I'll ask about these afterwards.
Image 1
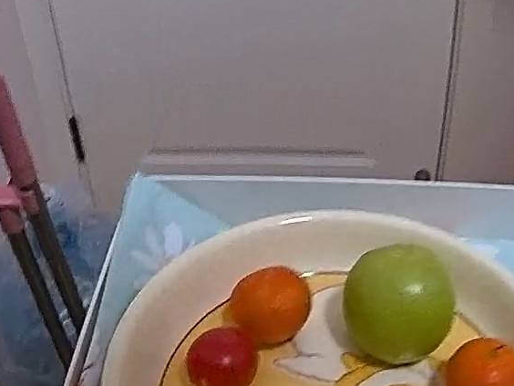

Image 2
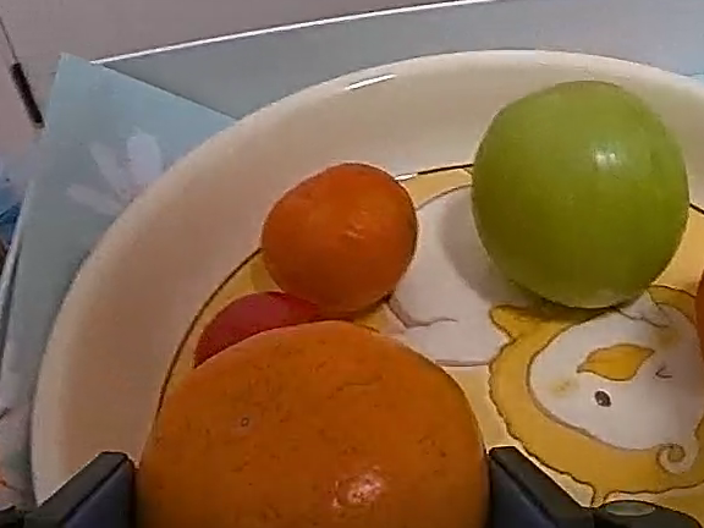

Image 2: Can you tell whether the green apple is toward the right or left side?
Right
